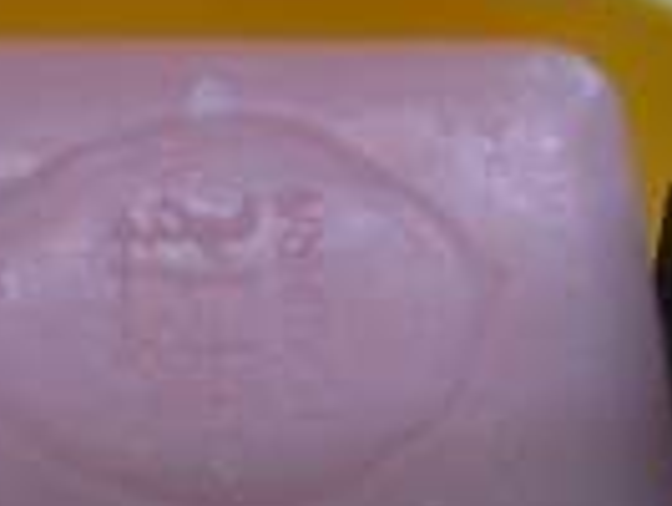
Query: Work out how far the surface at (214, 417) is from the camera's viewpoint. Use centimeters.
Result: 7.4 cm from the camera.
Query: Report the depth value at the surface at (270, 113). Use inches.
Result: 3.1 in.
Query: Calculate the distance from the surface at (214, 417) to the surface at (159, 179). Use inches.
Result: 0.7 in or so.
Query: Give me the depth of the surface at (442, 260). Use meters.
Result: The depth is 0.081 m.
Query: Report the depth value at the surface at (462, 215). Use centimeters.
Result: Maybe 8.2 cm.
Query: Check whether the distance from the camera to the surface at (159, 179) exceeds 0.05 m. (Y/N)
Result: Y.
